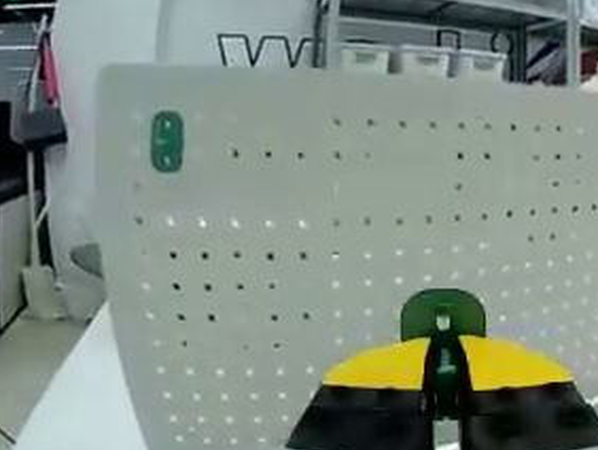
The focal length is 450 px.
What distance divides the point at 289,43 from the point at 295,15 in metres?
0.183

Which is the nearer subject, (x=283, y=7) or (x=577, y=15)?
(x=577, y=15)

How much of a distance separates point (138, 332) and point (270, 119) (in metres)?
0.207

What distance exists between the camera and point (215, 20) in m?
2.536

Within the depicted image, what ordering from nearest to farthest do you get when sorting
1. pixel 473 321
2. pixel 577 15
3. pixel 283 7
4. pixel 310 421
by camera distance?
pixel 310 421
pixel 473 321
pixel 577 15
pixel 283 7

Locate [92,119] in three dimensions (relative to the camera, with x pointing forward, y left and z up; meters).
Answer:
(2.320, 1.208, 0.506)

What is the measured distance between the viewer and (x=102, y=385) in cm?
53.4

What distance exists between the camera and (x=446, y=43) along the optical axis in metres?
2.704

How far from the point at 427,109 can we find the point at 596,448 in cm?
31.6

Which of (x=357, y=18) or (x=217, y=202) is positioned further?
(x=357, y=18)

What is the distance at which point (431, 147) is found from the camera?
0.342 metres

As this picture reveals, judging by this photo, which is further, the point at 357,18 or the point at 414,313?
the point at 357,18

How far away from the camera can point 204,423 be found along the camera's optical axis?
380mm

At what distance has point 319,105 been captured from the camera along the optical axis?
32.8cm

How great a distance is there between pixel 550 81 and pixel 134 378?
3.121m

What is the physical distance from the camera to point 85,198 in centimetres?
239.7

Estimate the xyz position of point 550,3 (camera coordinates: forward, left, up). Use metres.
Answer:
(2.364, -1.630, 1.461)

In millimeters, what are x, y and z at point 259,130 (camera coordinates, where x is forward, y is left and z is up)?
(328, 30, 68)

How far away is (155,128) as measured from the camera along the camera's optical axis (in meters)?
0.322

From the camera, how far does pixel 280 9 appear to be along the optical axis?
8.412ft

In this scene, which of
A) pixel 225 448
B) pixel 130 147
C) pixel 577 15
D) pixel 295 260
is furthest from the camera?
pixel 577 15

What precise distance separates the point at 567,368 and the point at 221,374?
351 mm

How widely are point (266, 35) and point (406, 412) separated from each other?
2784mm
